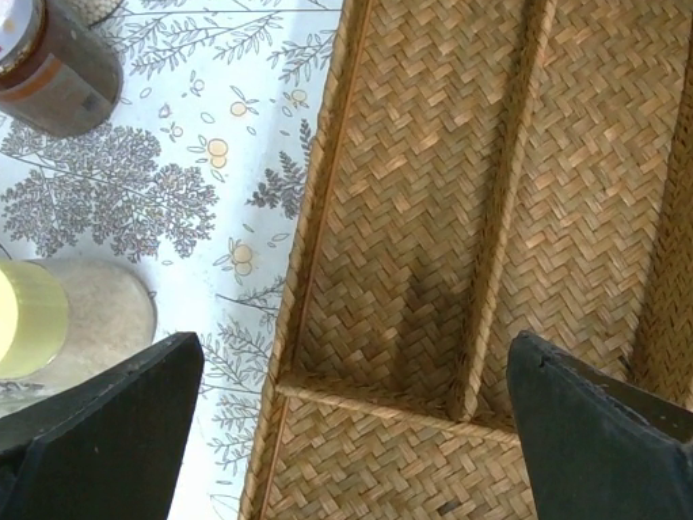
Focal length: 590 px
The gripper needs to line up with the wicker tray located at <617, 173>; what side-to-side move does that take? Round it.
Right: 13 cm.
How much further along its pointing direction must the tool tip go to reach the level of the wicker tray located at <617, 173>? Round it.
Approximately 15 cm.
